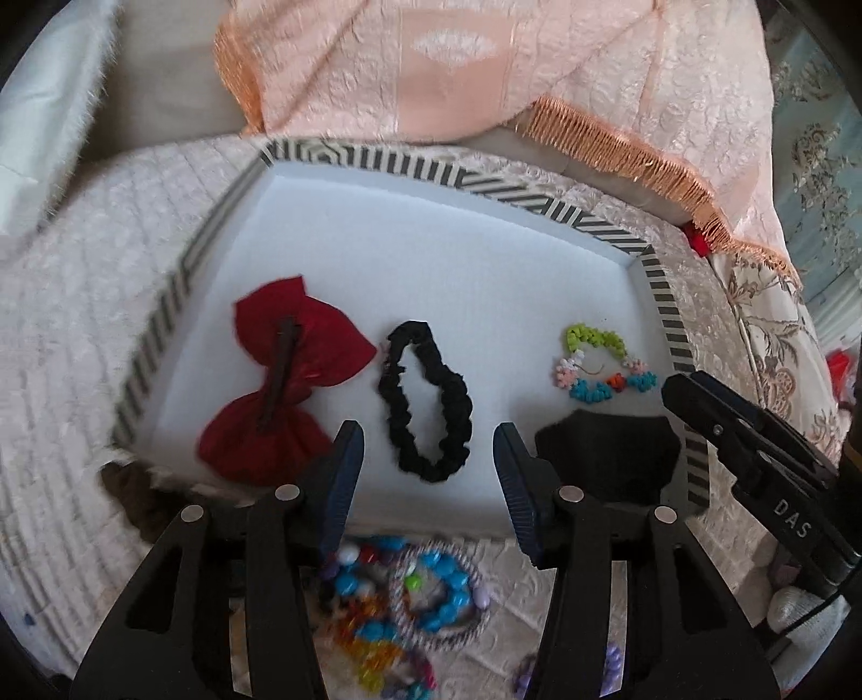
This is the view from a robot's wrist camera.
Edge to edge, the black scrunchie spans 4 cm.
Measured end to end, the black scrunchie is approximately 8 cm.
